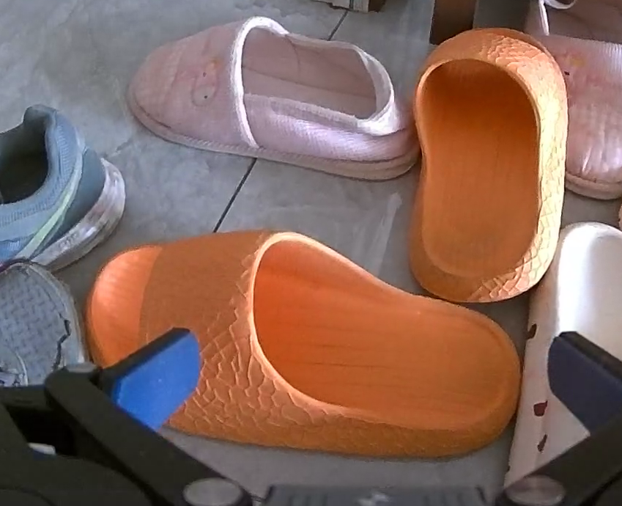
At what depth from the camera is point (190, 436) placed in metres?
0.29

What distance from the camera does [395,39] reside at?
474 millimetres

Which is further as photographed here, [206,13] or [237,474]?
[206,13]

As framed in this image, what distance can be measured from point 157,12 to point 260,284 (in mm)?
365

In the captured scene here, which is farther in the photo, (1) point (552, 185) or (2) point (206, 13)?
(2) point (206, 13)

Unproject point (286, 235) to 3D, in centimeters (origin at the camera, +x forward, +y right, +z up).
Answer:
(28.0, -1.3, 0.9)

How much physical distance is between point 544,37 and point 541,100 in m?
0.13

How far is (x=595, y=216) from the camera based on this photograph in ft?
1.17

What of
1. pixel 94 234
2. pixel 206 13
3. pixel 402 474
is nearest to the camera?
pixel 402 474

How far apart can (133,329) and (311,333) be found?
100 mm

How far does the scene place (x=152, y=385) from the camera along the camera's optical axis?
0.360 ft

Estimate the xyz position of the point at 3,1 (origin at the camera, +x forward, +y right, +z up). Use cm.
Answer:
(56.1, -40.1, 30.1)

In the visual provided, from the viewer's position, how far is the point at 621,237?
31.0 cm

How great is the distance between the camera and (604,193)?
358 millimetres

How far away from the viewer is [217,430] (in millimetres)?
275

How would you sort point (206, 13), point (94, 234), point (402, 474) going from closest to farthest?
point (402, 474) → point (94, 234) → point (206, 13)

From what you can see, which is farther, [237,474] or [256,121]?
[256,121]

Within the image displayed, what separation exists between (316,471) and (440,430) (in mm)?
70

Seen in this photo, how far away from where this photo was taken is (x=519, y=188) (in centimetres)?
31.5

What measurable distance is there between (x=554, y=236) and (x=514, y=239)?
0.03m

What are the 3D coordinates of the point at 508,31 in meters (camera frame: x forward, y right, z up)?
(0.395, 0.157, 0.177)

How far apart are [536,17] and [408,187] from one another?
0.20 metres

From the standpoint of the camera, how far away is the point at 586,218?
35.6cm
